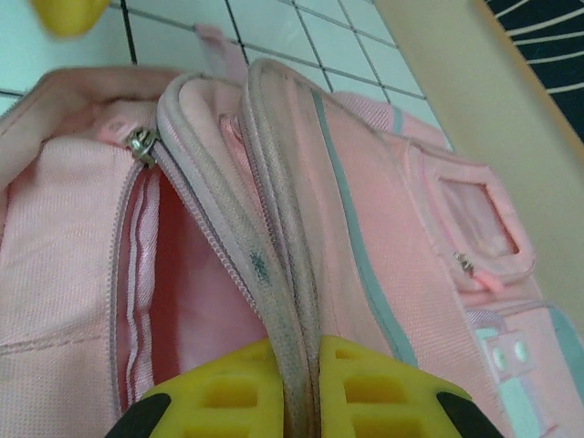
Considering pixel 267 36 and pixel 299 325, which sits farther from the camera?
pixel 267 36

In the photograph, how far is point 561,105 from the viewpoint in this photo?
1.370 feet

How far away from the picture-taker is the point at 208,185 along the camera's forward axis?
86 millimetres

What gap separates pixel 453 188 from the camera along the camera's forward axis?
28.5 cm

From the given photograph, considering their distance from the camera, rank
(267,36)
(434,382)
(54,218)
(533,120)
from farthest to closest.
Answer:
(533,120), (267,36), (54,218), (434,382)

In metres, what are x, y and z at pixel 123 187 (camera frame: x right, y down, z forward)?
(-0.053, -0.011, 0.112)

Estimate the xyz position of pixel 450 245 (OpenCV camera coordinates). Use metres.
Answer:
(0.107, 0.015, 0.242)

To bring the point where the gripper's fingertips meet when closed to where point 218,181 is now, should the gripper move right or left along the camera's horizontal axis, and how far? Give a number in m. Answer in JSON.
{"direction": "left", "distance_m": 0.020}

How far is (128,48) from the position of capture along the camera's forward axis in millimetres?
253

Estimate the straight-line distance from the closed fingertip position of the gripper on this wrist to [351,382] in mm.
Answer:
27

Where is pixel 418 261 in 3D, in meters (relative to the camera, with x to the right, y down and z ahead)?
(0.066, 0.020, 0.187)

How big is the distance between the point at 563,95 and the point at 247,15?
14.57 inches

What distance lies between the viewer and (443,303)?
185mm

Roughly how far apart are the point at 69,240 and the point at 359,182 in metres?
0.120

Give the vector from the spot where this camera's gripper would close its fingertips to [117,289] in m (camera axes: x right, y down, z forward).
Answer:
(-0.054, -0.014, 0.014)

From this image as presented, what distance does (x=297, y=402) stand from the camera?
67 mm

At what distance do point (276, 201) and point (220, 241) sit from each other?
2.0cm

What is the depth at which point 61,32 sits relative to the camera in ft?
0.356

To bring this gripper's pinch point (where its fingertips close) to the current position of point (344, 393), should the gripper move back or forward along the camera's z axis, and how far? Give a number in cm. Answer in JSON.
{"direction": "back", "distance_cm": 3.0}

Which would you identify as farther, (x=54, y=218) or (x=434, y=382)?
(x=54, y=218)

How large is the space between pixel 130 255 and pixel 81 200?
2.4 centimetres

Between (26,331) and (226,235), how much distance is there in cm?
6.3

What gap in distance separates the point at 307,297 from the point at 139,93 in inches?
4.54

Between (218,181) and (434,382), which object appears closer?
(434,382)

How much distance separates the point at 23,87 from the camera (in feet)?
0.654

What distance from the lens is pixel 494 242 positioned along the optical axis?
0.290 meters

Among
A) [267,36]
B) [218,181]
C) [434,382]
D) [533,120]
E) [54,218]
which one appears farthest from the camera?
[533,120]
